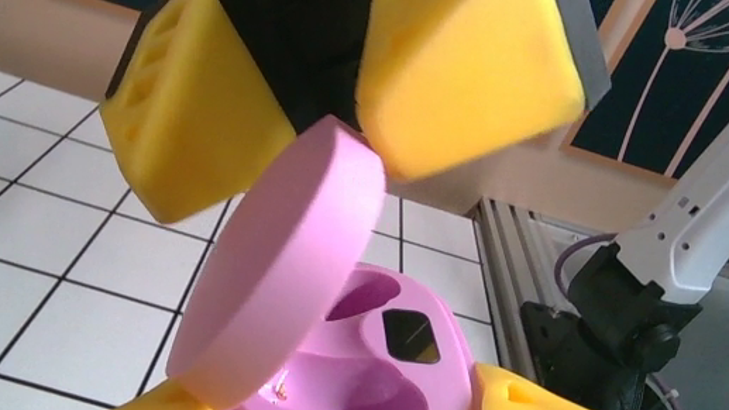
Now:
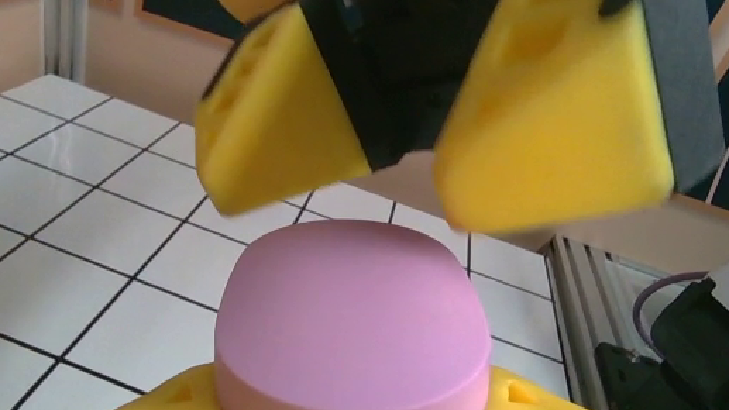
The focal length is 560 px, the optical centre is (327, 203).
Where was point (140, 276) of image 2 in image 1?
[69, 276]
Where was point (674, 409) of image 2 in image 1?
[590, 362]
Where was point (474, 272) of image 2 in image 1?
[406, 242]
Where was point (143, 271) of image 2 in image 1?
[71, 270]
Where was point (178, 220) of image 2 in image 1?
[105, 212]
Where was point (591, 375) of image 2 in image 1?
[517, 334]
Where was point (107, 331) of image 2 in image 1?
[39, 338]
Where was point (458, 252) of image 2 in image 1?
[391, 223]
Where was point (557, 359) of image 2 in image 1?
[486, 321]
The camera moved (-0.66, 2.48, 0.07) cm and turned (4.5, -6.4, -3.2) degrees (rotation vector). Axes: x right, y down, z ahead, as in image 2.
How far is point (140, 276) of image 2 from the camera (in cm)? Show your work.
Match in image 1: (69, 276)
Lens distortion: small
With the camera's turn undone = (69, 276) rotated by (-4.5, 6.4, 3.2) degrees = (134, 305)
Shift in y = 305 - 276 = 29 px
Pixels from centre = 305 - 203 = 102 px
Depth = (focal length · move down - pixels from centre · move ahead) / shift = (560 · 2.48 - 102 · 0.07) / 29 = (1388.8 - 7.14) / 29 = 1381.66 / 29 = 47.6 cm
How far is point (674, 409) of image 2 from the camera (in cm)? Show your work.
Match in image 1: (590, 362)
Lens distortion: small
With the camera's turn undone = (590, 362) rotated by (-4.5, 6.4, 3.2) degrees = (668, 440)
Shift in y = 440 - 409 = 31 px
Pixels from centre = 440 - 203 = 237 px
Depth = (focal length · move down - pixels from centre · move ahead) / shift = (560 · 2.48 - 237 · 0.07) / 31 = (1388.8 - 16.59) / 31 = 1372.21 / 31 = 44.3 cm
